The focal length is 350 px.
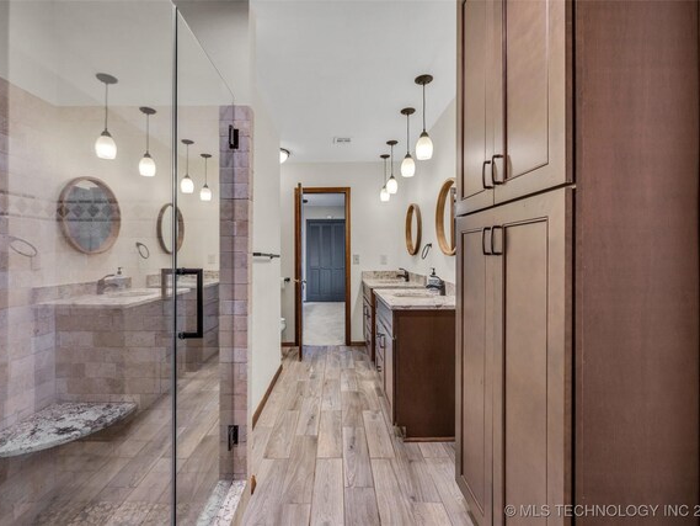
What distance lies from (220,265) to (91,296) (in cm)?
54

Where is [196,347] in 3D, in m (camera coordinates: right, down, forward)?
(-0.70, 0.39, 1.59)

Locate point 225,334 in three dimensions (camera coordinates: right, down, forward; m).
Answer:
(-0.62, 0.35, 1.73)

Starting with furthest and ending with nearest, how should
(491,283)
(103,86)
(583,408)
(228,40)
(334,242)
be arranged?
(334,242) > (228,40) > (103,86) > (491,283) > (583,408)

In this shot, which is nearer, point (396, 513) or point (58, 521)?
point (58, 521)

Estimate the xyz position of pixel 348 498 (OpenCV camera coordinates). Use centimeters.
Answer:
(-1, 117, 176)

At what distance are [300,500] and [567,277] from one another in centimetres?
162

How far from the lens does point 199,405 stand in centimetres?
160

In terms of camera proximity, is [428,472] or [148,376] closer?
[148,376]

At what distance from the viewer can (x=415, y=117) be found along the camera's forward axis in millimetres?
3377

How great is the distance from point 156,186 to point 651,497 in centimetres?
193

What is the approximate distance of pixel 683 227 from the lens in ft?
2.94

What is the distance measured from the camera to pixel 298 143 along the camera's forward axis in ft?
13.2

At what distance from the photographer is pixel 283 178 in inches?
187

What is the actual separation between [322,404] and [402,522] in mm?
1353

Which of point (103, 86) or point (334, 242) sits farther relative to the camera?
point (334, 242)

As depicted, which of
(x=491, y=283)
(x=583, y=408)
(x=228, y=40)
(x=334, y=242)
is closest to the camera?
(x=583, y=408)

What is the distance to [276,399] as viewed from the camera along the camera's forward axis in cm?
296

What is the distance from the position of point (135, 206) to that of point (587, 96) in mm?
1644

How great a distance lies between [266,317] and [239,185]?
4.84ft

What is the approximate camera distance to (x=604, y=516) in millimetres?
885

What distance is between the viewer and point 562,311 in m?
0.89

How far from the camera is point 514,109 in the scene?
3.59 ft
